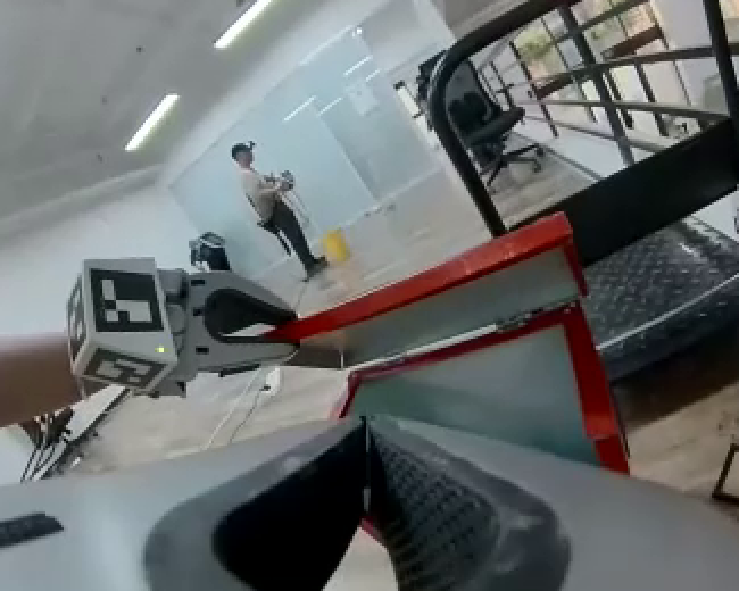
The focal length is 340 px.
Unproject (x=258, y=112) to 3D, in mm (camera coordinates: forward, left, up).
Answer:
(4621, 1715, 2745)

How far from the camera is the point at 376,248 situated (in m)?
3.140

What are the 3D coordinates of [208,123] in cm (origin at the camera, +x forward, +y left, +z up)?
(478.8, 262.0, 269.7)

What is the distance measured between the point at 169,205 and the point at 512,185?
18.921 feet

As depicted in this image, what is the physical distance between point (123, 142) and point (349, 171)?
3854 mm

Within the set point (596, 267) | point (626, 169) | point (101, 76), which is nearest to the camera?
point (626, 169)

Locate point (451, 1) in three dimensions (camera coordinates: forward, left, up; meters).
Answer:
(5.113, -1.602, 5.638)

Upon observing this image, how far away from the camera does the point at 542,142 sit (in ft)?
8.533

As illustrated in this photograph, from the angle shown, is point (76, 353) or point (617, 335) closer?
point (76, 353)

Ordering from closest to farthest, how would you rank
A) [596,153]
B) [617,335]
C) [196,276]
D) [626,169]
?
[196,276] < [626,169] < [617,335] < [596,153]

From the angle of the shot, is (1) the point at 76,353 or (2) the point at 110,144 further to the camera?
(2) the point at 110,144

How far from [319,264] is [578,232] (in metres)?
3.580

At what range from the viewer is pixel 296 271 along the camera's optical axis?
175.94 inches

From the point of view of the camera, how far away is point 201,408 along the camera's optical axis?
2.312 metres

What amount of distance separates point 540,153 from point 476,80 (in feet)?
2.720

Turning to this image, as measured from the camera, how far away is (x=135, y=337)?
0.219 m

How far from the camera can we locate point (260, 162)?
4973 millimetres

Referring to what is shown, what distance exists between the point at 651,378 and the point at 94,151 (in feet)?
21.181

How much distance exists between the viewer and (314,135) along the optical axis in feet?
15.283

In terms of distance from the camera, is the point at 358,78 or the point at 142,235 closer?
the point at 358,78

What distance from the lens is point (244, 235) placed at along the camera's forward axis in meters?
5.565

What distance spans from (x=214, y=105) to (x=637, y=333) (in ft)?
19.251

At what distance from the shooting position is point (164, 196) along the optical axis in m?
5.566
